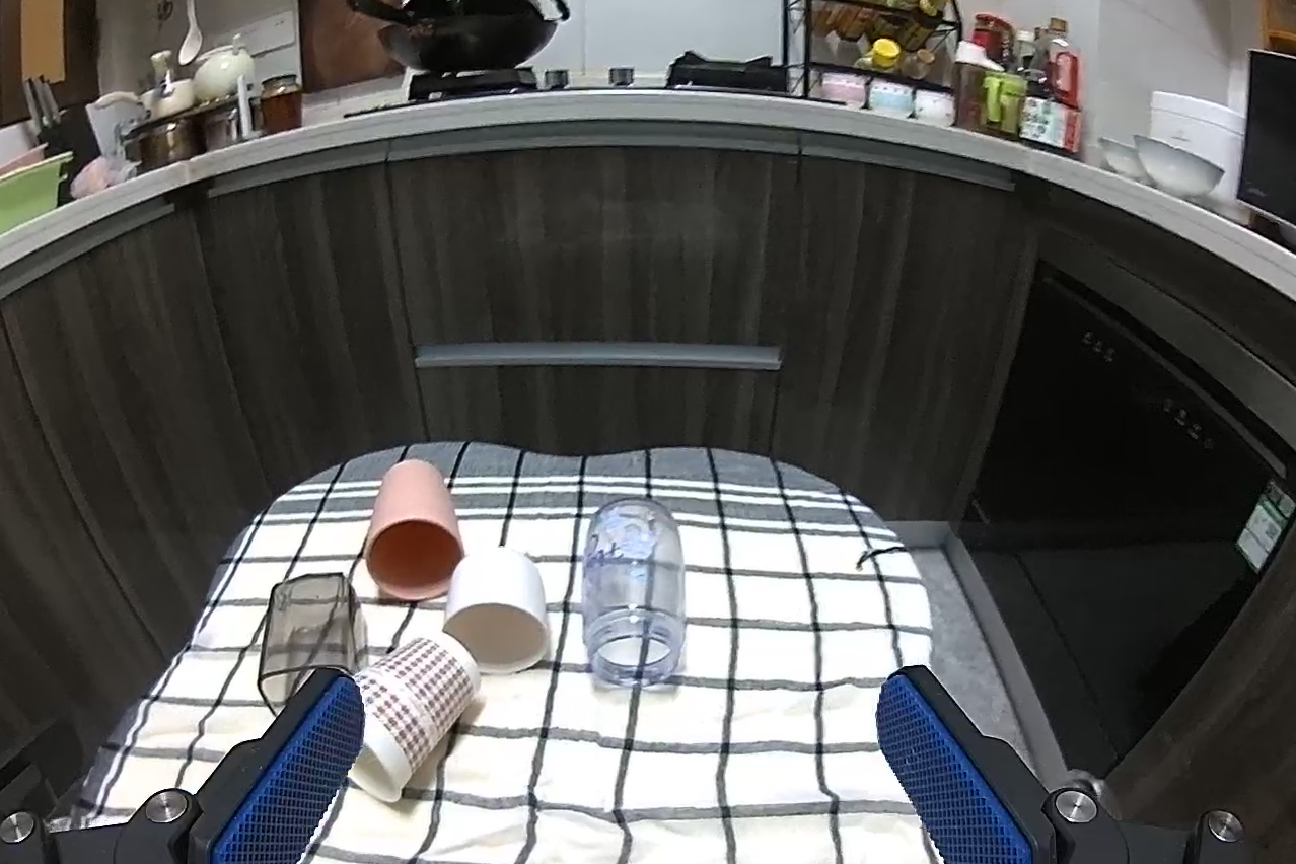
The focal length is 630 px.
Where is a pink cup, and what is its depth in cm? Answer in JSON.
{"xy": [416, 547], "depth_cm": 46.1}
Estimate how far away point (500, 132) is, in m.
0.751
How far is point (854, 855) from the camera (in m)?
0.284
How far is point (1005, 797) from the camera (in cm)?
6.7
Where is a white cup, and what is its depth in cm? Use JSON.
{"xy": [495, 596], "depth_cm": 36.7}
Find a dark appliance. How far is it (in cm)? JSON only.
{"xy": [1137, 496], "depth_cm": 57.0}
